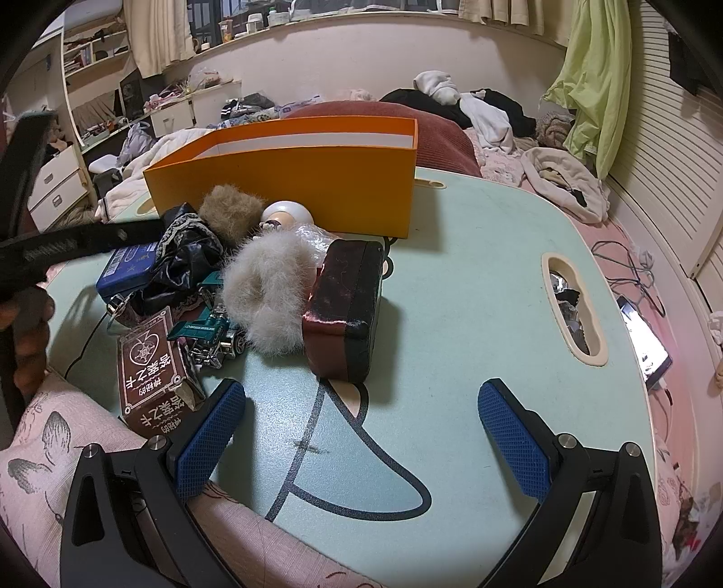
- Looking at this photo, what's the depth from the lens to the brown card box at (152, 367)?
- The depth of the brown card box at (152, 367) is 10.0 centimetres.
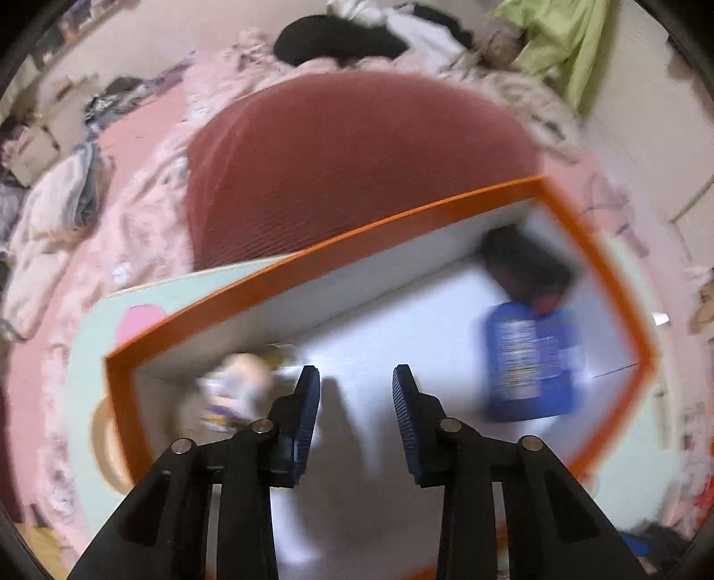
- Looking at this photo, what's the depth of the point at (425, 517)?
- The depth of the point at (425, 517) is 11.4 centimetres.
